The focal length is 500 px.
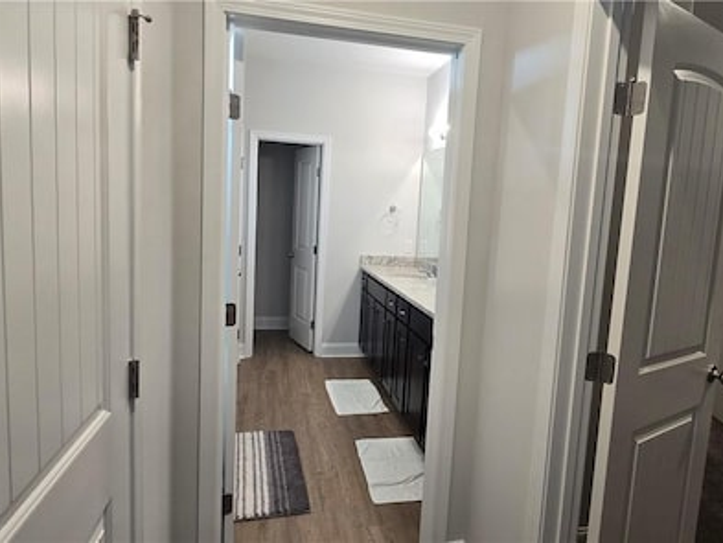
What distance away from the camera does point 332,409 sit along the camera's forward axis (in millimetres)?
3510

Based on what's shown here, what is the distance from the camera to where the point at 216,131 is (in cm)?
163

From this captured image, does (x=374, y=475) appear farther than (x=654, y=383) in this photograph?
Yes

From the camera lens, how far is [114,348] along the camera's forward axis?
106cm

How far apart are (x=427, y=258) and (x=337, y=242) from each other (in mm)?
867

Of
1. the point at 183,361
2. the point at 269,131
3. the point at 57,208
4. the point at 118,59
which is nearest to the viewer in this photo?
the point at 57,208

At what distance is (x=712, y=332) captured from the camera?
1592 millimetres

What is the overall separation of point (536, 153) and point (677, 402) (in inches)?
34.8

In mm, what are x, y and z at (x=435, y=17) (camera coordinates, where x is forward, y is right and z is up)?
(1727, 257, 874)

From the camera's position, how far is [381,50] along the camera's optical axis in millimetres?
3984

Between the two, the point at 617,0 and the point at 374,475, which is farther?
the point at 374,475

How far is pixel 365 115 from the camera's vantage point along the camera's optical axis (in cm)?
466

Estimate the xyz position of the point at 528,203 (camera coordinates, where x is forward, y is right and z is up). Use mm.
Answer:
(1566, 529, 215)

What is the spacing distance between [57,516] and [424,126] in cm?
443

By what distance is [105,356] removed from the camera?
102cm

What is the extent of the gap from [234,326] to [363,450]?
1455 mm

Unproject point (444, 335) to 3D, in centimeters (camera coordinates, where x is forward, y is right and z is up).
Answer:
(188, 31, -24)

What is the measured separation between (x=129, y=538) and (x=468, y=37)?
1785mm

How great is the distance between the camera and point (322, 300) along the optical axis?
188 inches

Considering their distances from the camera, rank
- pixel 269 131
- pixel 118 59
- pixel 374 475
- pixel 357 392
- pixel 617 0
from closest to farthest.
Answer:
pixel 118 59, pixel 617 0, pixel 374 475, pixel 357 392, pixel 269 131

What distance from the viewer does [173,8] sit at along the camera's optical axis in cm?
153

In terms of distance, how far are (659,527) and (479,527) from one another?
1.98ft

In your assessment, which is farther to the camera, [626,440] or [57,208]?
[626,440]
